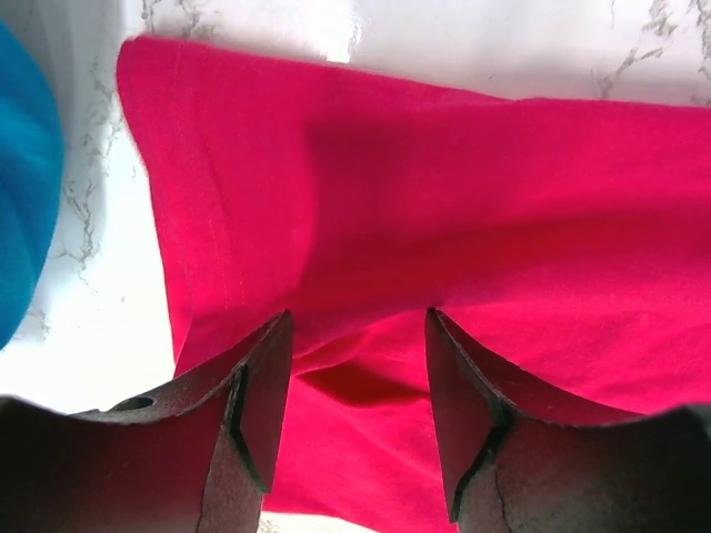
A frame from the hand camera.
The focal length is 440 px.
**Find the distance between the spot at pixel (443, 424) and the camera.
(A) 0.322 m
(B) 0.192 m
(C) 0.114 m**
C

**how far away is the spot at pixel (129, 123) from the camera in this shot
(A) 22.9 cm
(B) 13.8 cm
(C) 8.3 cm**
B

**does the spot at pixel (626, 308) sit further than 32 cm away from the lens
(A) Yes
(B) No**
B

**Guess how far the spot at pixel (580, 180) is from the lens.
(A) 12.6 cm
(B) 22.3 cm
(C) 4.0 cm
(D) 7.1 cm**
A

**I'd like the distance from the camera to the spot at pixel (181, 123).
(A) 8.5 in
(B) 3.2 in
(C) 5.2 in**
C

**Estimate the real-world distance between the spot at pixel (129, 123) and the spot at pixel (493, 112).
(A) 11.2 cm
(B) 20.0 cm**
A

